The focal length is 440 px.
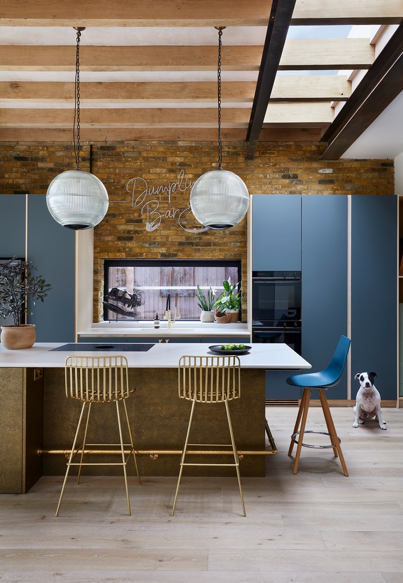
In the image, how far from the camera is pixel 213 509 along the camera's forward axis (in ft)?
8.74

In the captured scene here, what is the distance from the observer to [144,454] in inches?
122

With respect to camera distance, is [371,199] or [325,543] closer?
[325,543]

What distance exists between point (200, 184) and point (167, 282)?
289 centimetres

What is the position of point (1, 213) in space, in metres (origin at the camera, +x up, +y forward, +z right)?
(0.86, 4.90, -2.22)

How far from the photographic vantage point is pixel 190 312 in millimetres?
5680

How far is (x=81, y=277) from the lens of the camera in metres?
5.05

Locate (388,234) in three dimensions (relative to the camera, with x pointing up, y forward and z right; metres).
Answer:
(0.63, 4.93, 2.09)

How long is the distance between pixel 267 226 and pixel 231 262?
2.68 feet

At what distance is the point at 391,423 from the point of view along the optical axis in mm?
4355

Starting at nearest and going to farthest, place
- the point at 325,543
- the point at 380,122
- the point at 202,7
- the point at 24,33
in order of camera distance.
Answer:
the point at 325,543 < the point at 202,7 < the point at 24,33 < the point at 380,122

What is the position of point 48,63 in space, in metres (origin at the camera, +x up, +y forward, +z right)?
(1.85, 3.59, -1.24)

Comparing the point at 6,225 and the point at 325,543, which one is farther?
the point at 6,225

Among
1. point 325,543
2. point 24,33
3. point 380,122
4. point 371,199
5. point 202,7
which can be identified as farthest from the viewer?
point 371,199

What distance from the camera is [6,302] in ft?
10.9

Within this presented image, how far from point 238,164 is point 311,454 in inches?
135

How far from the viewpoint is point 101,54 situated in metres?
3.60

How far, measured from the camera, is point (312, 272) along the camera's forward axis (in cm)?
494

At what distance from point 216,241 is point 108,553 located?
3.84 meters

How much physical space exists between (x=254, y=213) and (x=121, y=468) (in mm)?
3016

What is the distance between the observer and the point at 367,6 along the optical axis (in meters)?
2.83

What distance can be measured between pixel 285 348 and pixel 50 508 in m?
2.04

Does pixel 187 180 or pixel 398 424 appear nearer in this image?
pixel 398 424
